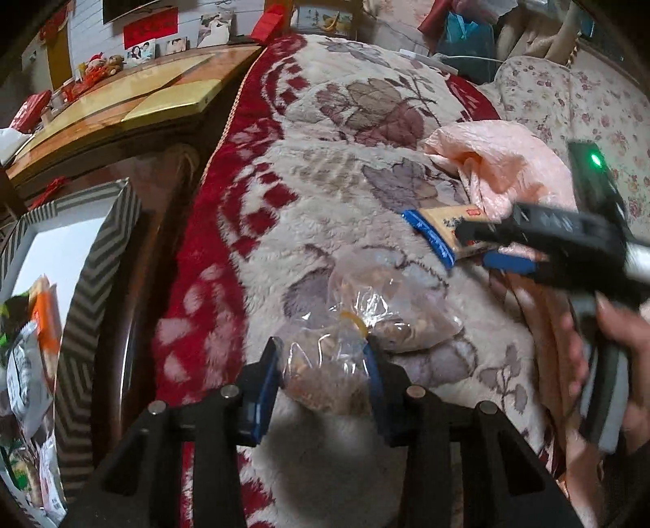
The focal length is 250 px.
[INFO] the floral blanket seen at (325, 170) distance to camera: 24.3 cm
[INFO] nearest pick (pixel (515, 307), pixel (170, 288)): pixel (170, 288)
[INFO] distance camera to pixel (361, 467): 11.7 cm
